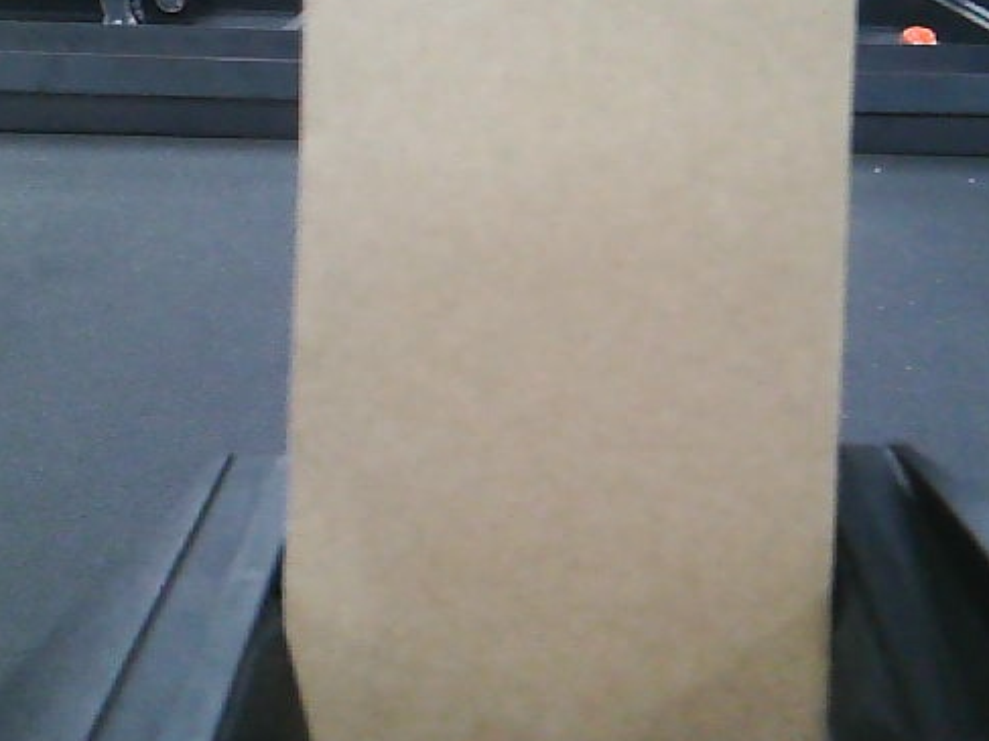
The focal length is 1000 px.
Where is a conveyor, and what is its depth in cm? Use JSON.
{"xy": [82, 315], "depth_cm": 66.8}
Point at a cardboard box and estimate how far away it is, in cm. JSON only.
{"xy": [577, 193], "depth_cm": 9.0}
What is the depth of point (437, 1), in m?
0.091
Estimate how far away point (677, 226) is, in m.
0.090
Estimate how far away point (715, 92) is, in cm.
9.0
